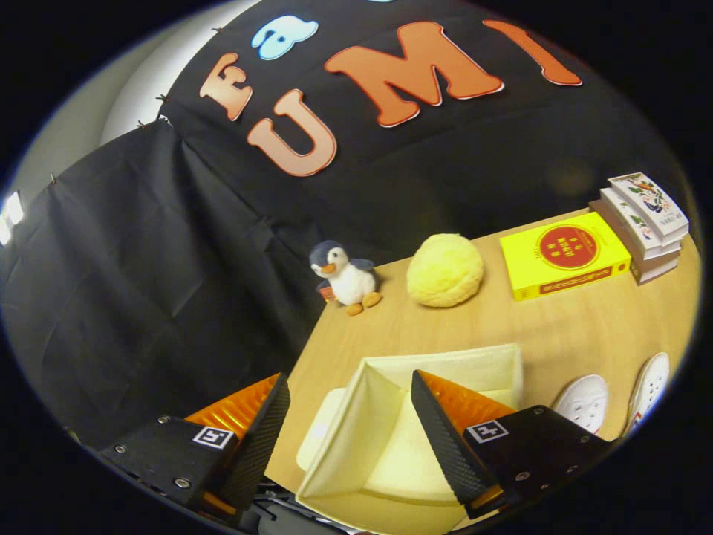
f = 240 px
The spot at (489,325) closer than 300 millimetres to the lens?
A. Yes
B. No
B
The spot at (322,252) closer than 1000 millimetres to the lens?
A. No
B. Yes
B
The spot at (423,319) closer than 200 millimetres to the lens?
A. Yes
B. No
B
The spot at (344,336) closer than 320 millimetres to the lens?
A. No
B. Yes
A
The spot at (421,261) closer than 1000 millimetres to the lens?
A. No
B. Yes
B
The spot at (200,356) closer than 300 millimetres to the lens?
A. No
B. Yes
A
